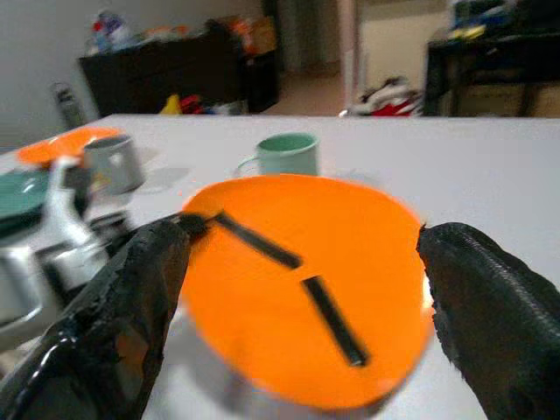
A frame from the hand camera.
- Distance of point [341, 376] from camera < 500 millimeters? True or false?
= true
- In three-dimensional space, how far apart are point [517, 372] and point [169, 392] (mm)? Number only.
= 246
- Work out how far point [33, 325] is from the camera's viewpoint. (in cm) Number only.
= 20.7
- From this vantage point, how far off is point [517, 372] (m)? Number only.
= 0.063
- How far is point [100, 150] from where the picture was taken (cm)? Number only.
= 54.5
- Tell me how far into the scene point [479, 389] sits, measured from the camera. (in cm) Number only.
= 7.6
